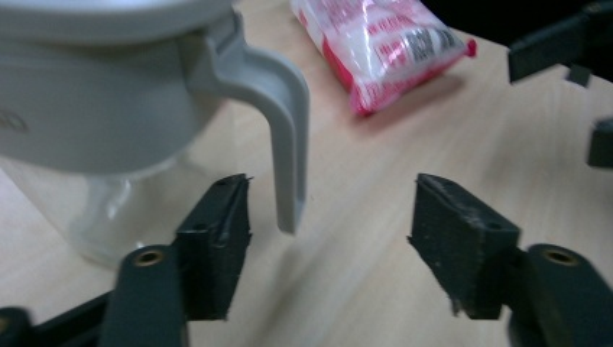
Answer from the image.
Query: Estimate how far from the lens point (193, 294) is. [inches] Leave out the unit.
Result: 2.7
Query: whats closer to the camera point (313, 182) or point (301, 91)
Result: point (301, 91)
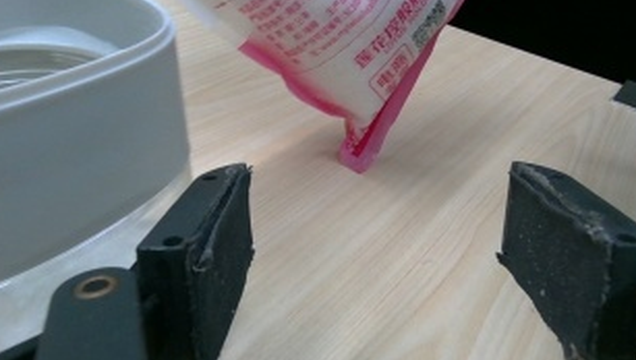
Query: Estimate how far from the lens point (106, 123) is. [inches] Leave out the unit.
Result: 3.5
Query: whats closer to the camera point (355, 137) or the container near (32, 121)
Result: container near (32, 121)
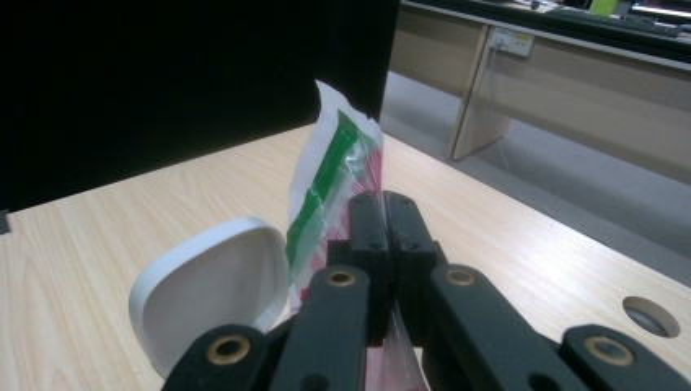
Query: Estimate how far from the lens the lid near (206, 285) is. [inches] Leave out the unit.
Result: 6.1
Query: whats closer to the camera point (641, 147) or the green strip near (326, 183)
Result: green strip near (326, 183)
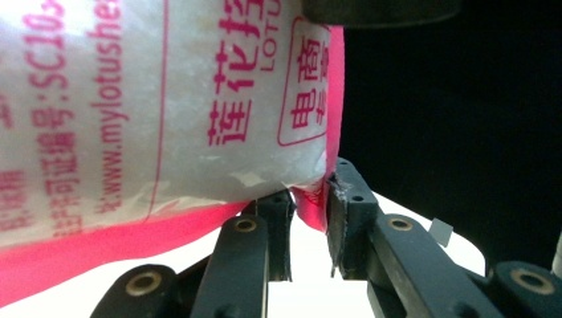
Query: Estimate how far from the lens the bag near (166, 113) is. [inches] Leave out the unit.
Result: 2.2
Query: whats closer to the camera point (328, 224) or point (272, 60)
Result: point (272, 60)
